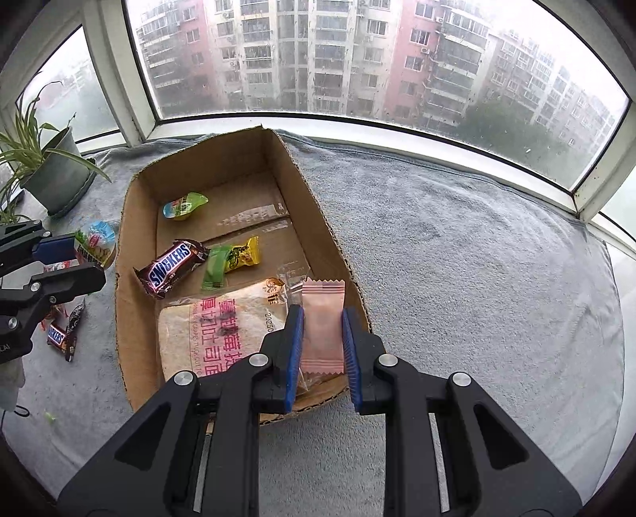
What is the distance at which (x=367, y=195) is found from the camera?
0.27 m

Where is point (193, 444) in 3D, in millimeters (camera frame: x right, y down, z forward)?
(-35, 53, 45)

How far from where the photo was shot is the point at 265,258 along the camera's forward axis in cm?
22.4

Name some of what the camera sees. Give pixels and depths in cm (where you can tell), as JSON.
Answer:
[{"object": "grey towel", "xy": [456, 259], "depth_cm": 23.2}, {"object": "small Snickers", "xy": [57, 338]}, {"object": "bread bag", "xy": [214, 330], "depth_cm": 15.1}, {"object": "potted plant", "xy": [55, 175]}, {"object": "pink sachet", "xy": [322, 325], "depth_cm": 11.4}, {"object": "small jelly cup", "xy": [184, 206], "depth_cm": 22.4}]

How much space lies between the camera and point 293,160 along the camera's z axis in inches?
8.08

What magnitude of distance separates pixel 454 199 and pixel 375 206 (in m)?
0.11

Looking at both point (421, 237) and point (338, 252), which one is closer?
point (338, 252)

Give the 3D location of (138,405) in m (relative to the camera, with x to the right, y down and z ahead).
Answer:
(-0.120, 0.102, 0.104)

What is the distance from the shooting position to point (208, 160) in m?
0.24

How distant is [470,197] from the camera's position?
27.7 centimetres

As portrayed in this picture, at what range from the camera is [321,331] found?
0.372 feet

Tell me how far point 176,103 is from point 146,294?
32.6cm

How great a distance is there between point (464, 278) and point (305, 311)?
188 millimetres

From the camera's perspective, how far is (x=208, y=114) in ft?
1.06

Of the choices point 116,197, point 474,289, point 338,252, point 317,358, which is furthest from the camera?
point 116,197

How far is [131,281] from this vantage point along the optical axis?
16.2 cm

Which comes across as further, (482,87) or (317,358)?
(482,87)

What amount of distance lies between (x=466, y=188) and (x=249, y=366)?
1.109 ft
